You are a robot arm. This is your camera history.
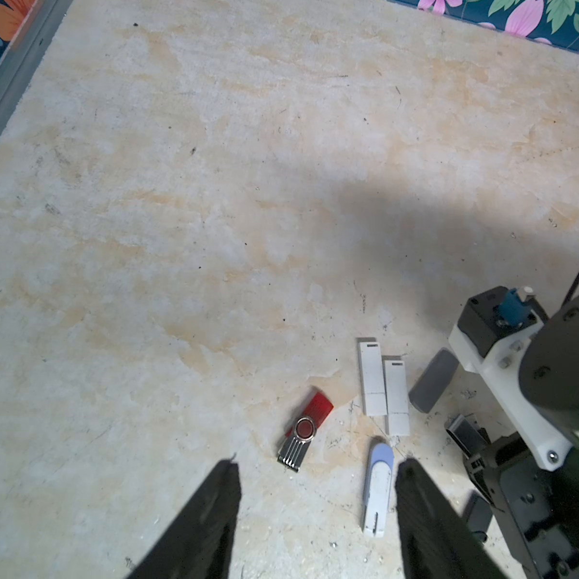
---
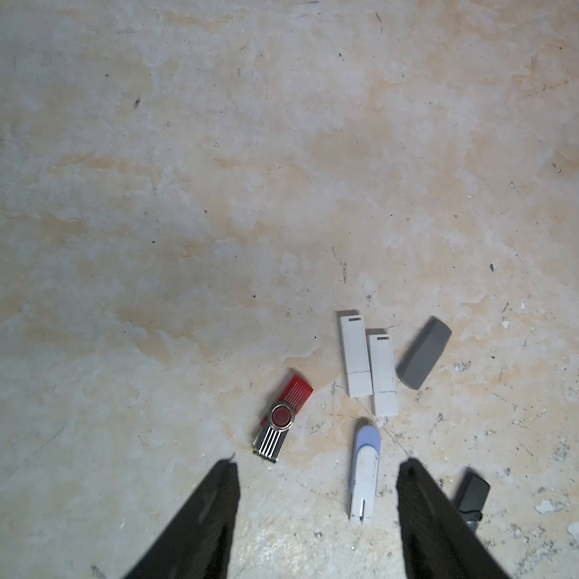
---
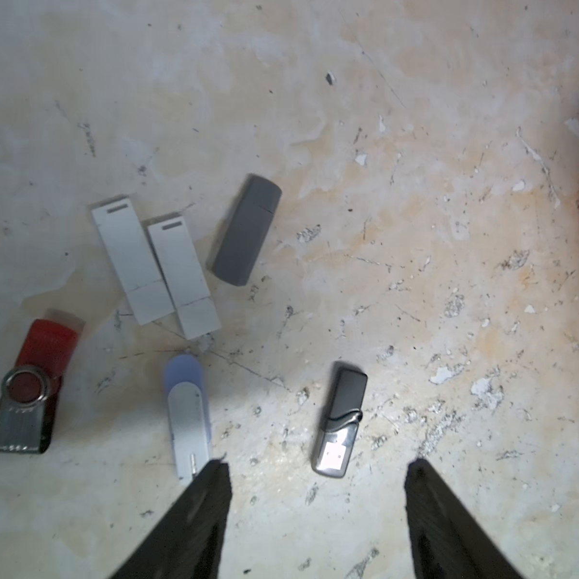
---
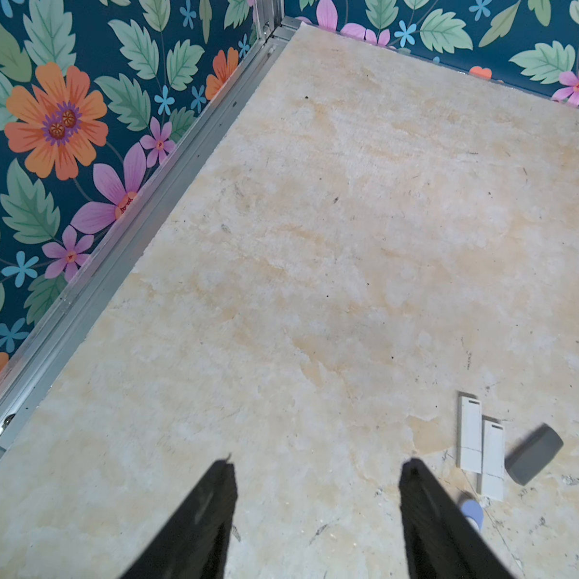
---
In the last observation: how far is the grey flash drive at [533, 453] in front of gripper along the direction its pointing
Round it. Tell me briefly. About 12 centimeters, forward only.
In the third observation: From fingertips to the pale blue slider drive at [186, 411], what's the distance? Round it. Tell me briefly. It's 9 centimeters.
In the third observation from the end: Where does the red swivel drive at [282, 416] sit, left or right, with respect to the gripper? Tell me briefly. Left, no doubt.
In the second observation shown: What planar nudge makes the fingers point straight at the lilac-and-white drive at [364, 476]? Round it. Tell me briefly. Move 3 centimeters right and 12 centimeters down.
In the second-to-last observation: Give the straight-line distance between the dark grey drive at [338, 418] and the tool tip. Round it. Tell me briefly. Something like 8 centimeters.
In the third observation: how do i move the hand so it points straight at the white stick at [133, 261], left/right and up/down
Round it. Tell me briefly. Translate 9 centimeters left and 3 centimeters up.
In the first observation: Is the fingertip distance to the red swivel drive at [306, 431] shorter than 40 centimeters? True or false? true
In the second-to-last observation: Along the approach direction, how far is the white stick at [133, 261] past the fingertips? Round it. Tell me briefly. 8 centimeters in the pointing direction.
